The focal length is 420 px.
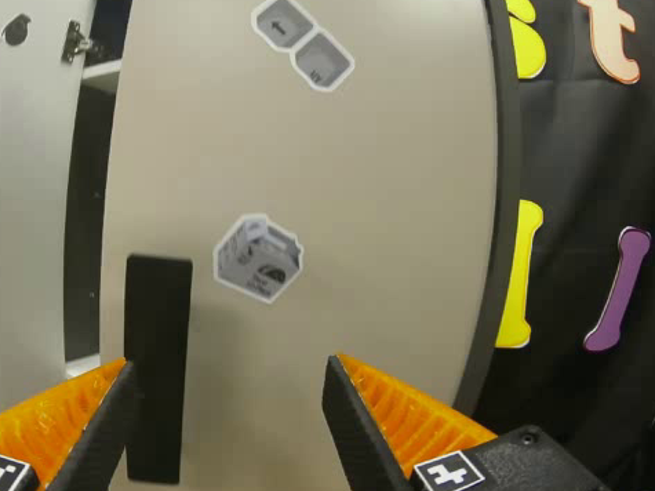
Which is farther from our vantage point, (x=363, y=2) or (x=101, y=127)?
(x=101, y=127)

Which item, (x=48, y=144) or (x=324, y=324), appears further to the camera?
(x=48, y=144)

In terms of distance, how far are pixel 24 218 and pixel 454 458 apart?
1.693ft

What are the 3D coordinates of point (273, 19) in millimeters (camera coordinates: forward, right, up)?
(247, -28, 175)

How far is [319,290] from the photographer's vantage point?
27.5cm

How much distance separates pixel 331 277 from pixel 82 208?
40.2cm

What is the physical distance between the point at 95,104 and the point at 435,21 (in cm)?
44.9

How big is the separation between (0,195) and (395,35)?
45.0 centimetres

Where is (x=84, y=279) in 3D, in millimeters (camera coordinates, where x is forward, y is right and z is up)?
(519, -338, -59)

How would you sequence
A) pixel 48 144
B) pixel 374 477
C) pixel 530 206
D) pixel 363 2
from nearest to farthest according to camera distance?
1. pixel 374 477
2. pixel 363 2
3. pixel 48 144
4. pixel 530 206

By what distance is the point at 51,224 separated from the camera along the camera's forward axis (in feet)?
1.460

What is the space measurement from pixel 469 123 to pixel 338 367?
0.214 metres

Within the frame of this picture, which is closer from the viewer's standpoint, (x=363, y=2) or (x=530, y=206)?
(x=363, y=2)

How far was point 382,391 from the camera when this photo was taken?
0.131 metres

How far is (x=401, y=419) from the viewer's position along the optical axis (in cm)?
11.3

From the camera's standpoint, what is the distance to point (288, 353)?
27.9cm

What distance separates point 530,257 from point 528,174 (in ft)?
0.582

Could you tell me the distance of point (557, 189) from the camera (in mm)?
717

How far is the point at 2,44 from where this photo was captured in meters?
0.301

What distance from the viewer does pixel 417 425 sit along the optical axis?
109 millimetres

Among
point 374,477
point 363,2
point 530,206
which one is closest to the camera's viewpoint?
point 374,477

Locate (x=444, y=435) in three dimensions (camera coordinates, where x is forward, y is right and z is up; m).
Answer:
(0.102, 0.037, -0.060)

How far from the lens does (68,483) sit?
6.6 centimetres
